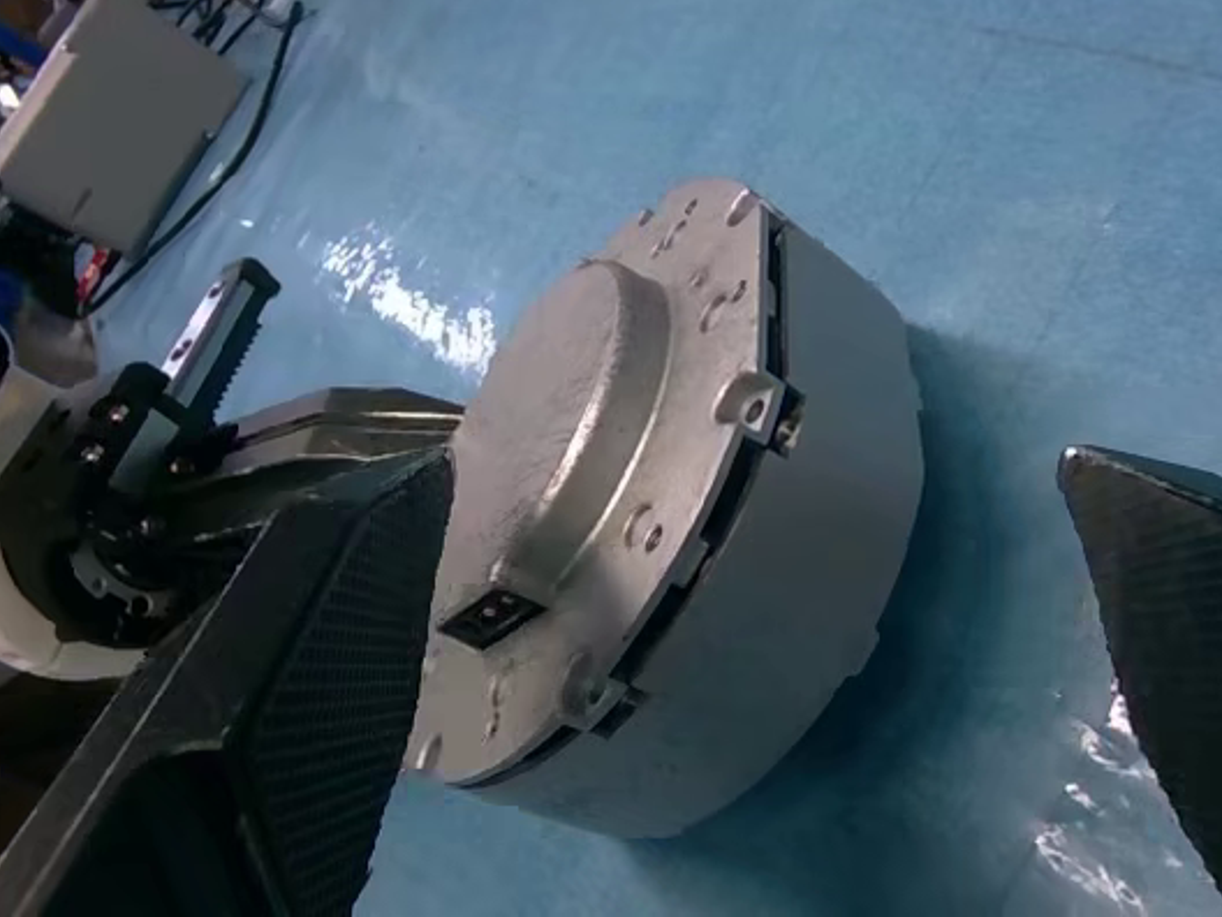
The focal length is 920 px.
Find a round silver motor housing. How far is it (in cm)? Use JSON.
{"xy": [690, 459], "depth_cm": 11.3}
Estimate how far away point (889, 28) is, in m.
0.217
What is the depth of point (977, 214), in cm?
17.4
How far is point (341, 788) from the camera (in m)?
0.072
